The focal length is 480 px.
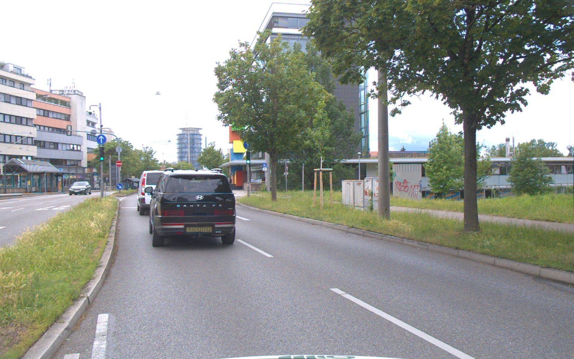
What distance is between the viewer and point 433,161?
165 ft

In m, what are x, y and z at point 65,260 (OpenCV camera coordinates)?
(-3.59, 1.27, 7.66)

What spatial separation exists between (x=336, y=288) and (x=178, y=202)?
14.5 feet

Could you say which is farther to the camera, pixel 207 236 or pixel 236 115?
pixel 236 115

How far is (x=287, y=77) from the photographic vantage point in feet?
88.3

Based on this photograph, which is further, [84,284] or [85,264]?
[85,264]

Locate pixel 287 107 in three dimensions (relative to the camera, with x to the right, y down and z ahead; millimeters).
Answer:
(-208, -3362, 24684)

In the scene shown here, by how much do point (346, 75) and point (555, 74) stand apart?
562cm

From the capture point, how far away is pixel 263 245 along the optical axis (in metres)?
11.3

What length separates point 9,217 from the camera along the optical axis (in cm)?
1988

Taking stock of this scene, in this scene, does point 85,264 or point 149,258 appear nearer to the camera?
point 85,264

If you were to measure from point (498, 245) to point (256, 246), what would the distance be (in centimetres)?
509

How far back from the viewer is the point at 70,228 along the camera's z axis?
10.5 metres

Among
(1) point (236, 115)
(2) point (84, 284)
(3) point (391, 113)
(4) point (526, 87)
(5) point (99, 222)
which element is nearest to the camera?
(2) point (84, 284)

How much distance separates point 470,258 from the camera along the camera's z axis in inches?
363

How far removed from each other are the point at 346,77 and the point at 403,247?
17.1 feet

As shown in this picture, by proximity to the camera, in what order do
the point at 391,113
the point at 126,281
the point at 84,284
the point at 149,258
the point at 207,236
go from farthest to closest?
the point at 391,113, the point at 207,236, the point at 149,258, the point at 126,281, the point at 84,284

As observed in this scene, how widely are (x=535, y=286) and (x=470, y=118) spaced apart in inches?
221

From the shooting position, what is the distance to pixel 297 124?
29.6 meters

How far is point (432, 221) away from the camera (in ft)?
46.2

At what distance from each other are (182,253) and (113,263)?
1554 mm

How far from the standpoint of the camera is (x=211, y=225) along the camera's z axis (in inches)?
403

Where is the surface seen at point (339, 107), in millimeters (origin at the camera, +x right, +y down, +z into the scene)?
(5096, -7062, 51725)
